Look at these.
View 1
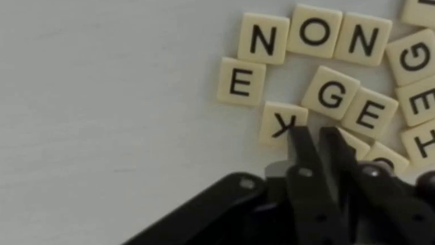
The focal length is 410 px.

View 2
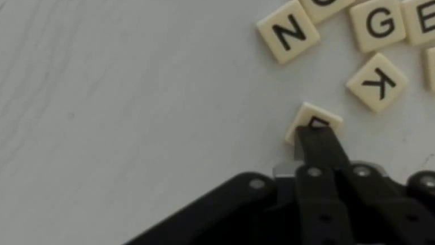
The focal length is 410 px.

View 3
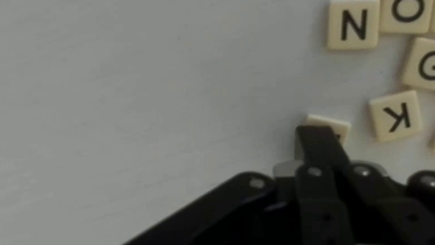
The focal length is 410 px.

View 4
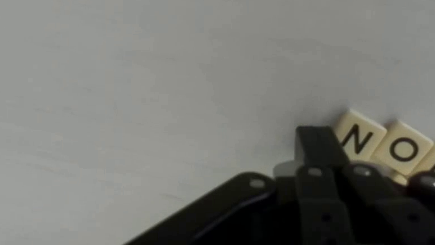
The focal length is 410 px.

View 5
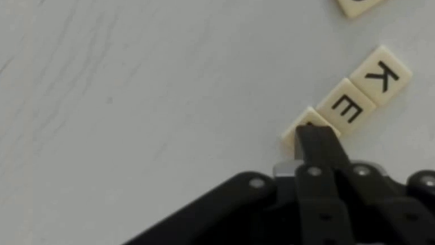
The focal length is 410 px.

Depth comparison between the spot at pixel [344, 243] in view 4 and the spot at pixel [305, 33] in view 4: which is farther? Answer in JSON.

{"value": "spot at pixel [305, 33] in view 4"}

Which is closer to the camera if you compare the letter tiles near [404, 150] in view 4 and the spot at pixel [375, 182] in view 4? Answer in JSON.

{"value": "spot at pixel [375, 182] in view 4"}

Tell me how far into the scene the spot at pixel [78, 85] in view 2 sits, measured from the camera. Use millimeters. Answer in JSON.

{"value_mm": 169}

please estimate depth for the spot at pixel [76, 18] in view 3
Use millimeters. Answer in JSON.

{"value_mm": 164}

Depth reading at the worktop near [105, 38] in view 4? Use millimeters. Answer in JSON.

{"value_mm": 175}

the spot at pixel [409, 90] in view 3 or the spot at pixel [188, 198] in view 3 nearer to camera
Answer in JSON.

{"value": "spot at pixel [409, 90] in view 3"}

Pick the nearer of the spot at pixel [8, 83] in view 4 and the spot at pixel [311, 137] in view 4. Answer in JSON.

{"value": "spot at pixel [311, 137] in view 4"}

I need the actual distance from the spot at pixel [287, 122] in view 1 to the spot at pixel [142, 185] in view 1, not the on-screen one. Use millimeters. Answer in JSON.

{"value_mm": 75}

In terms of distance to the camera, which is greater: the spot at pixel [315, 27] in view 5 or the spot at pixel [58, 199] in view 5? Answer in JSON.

{"value": "spot at pixel [58, 199] in view 5"}

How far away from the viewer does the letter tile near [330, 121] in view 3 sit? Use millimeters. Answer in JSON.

{"value_mm": 170}

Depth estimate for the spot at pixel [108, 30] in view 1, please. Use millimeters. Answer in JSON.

{"value_mm": 170}

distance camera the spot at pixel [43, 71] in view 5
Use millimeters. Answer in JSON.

{"value_mm": 177}

